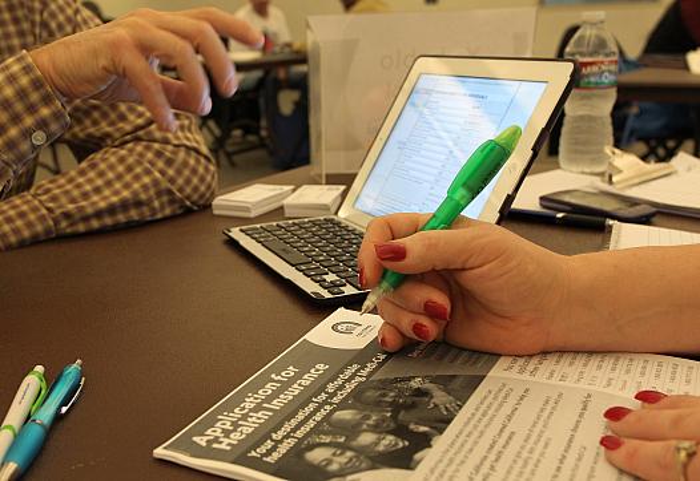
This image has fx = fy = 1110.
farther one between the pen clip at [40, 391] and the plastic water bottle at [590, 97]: The plastic water bottle.
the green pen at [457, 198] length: 16 cm.
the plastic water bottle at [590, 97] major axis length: 18 cm.
